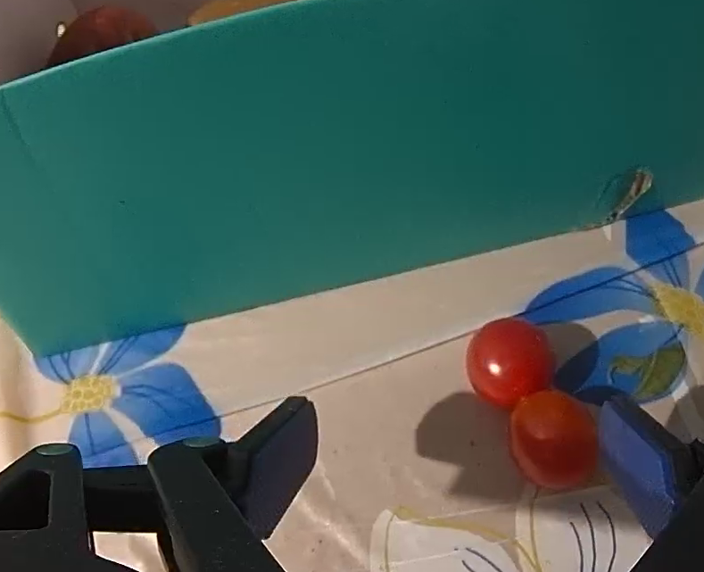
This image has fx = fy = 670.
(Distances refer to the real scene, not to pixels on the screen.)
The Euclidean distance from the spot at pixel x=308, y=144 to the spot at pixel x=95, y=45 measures 145 millimetres.
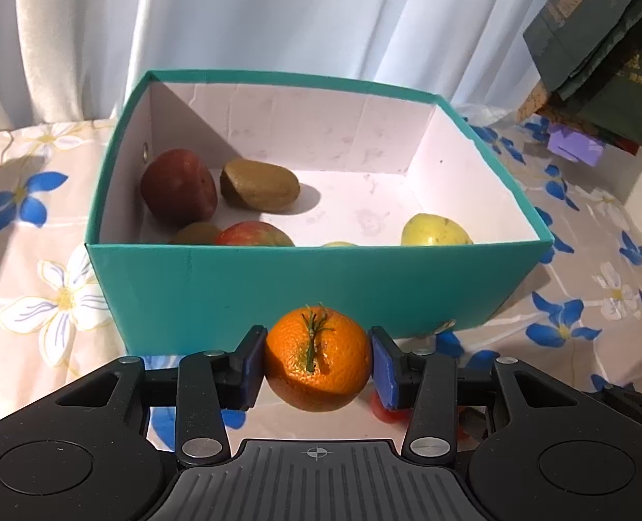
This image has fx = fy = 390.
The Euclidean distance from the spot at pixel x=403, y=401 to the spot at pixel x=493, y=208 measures 244 millimetres.
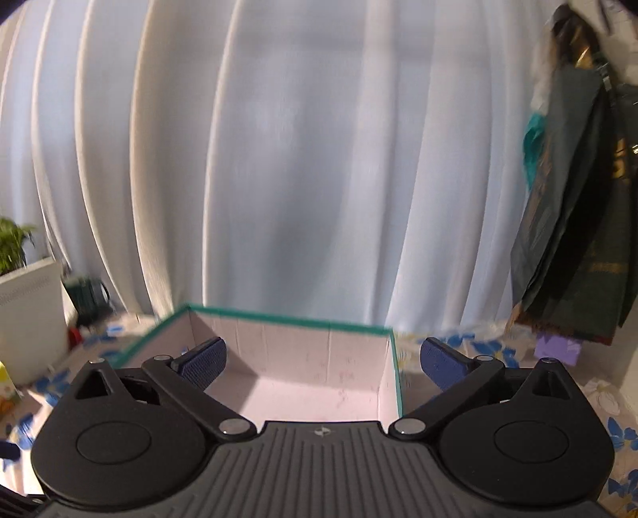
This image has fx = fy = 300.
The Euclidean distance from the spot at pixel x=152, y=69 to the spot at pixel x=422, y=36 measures 448 millimetres.
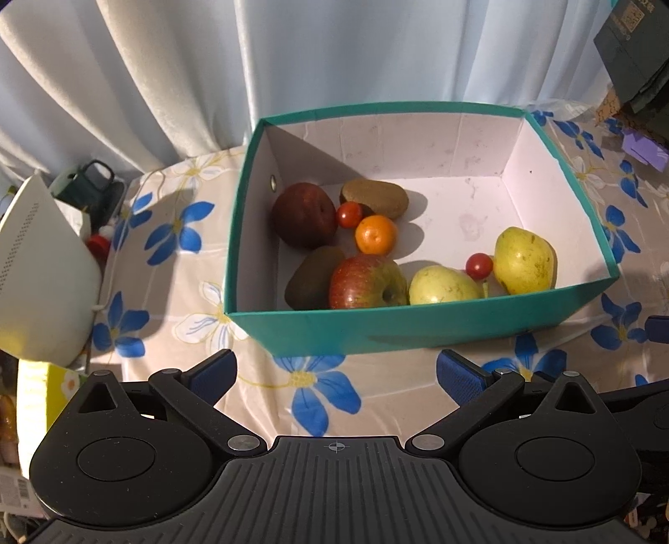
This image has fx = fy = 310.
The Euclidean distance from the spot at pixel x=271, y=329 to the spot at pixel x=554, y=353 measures 260 millimetres.
